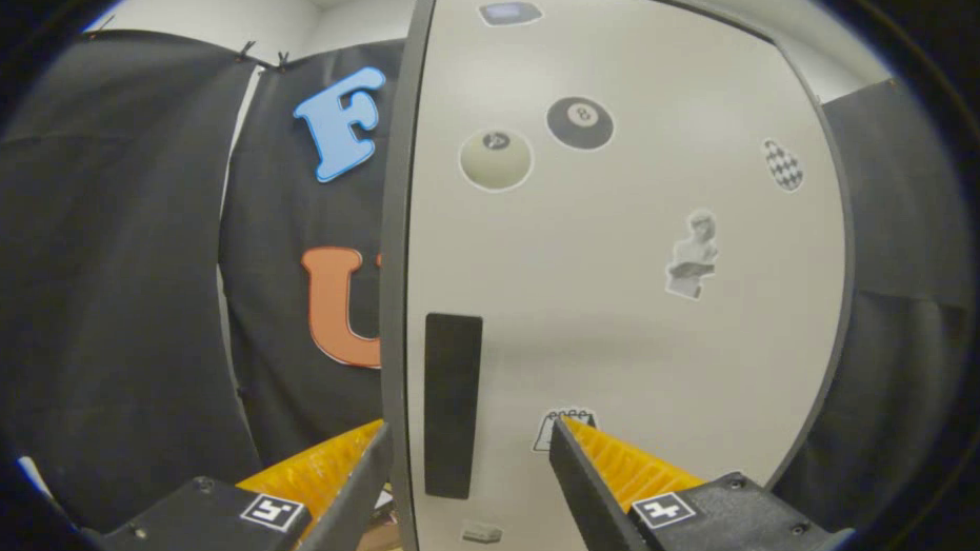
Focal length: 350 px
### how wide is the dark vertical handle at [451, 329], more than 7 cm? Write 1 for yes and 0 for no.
0

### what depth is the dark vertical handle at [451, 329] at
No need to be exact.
Approximately 0.21 m.

